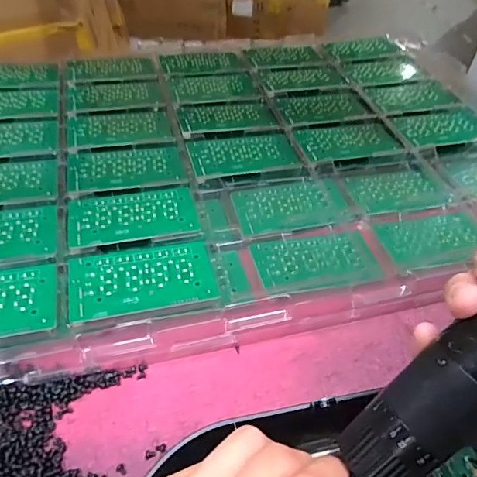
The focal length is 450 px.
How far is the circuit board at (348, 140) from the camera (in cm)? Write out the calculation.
Edges: (301, 147), (394, 138)
Actual size ≈ 10.2 cm
Size in the image = √((394 - 301)² + (147 - 138)²) = 93 px
Distance = focal length × actual size / size in the image = 450 × 10.2 / 93 = 49.4 cm
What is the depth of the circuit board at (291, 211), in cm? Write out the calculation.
Edges: (237, 215), (343, 198)
Actual size ≈ 10.4 cm
Size in the image = √((343 - 237)² + (215 - 198)²) = 107 px
Distance = focal length × actual size / size in the image = 450 × 10.4 / 107 = 43.7 cm
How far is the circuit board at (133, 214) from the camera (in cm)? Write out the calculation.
Edges: (67, 225), (196, 210)
Actual size ≈ 11.1 cm
Size in the image = √((196 - 67)² + (225 - 210)²) = 130 px
Distance = focal length × actual size / size in the image = 450 × 11.1 / 130 = 38.4 cm
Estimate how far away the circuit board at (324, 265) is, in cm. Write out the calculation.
Edges: (256, 269), (372, 254)
Actual size ≈ 9.9 cm
Size in the image = √((372 - 256)² + (269 - 254)²) = 117 px
Distance = focal length × actual size / size in the image = 450 × 9.9 / 117 = 38.1 cm
